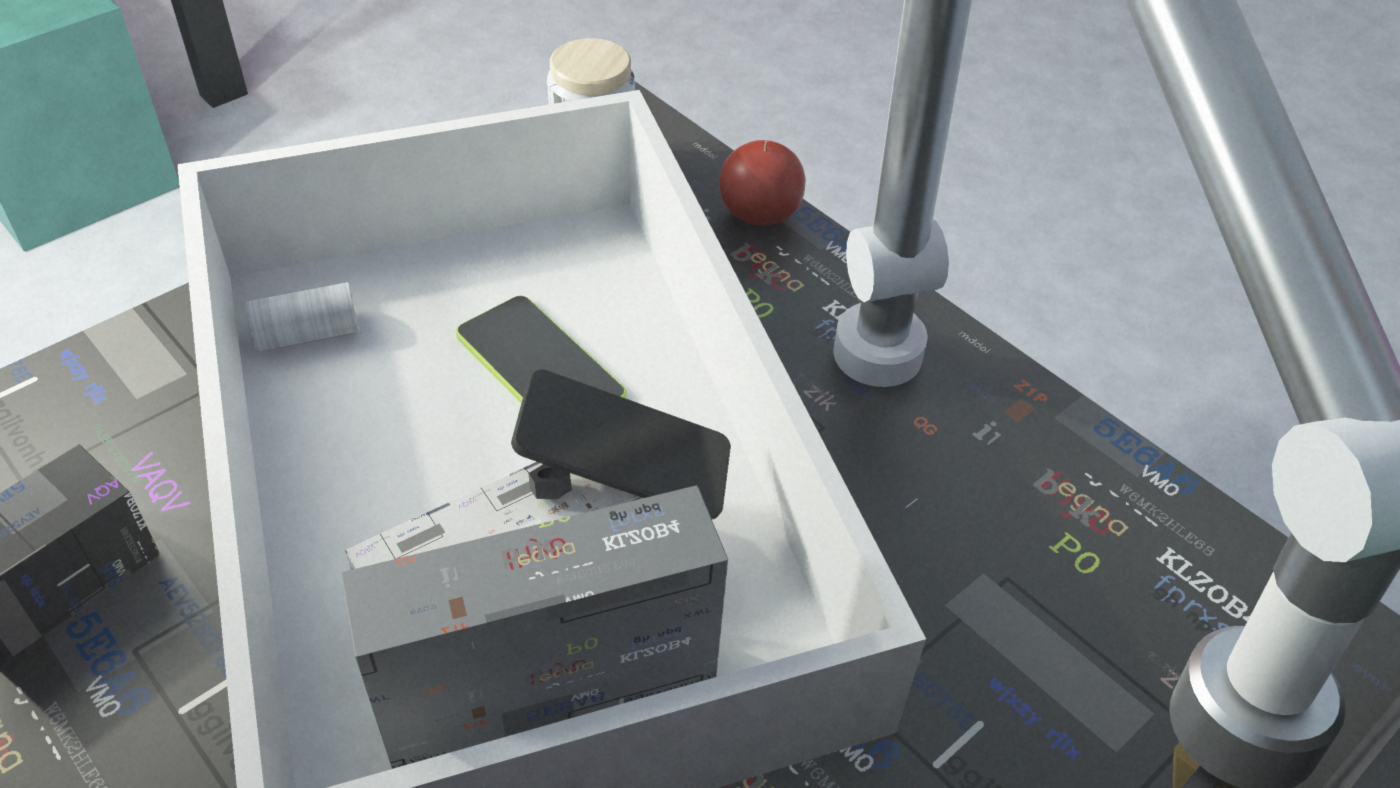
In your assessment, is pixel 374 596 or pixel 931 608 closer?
pixel 374 596

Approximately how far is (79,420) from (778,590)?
57.6 centimetres

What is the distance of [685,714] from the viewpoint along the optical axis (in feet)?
2.378

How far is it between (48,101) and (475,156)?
1197 millimetres

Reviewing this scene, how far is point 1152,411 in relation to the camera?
6.307ft

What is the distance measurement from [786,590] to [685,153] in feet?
1.746

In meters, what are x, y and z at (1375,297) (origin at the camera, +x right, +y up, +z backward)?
(1.144, 0.163, -2.118)

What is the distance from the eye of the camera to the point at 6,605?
0.831 meters

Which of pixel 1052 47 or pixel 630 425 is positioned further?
pixel 1052 47

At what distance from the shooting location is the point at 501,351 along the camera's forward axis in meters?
1.058

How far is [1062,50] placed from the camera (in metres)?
2.604

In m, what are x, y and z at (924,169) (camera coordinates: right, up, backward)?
(0.165, 0.165, -0.917)

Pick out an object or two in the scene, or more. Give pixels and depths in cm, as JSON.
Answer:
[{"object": "nut", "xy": [549, 482], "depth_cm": 85.2}, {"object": "box", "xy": [538, 623], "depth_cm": 71.3}]

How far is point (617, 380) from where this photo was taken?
104.1cm

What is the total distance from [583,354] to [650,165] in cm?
18.1

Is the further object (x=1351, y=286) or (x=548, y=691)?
(x=548, y=691)

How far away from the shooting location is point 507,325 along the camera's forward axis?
3.539 feet

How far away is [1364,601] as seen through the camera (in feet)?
1.787
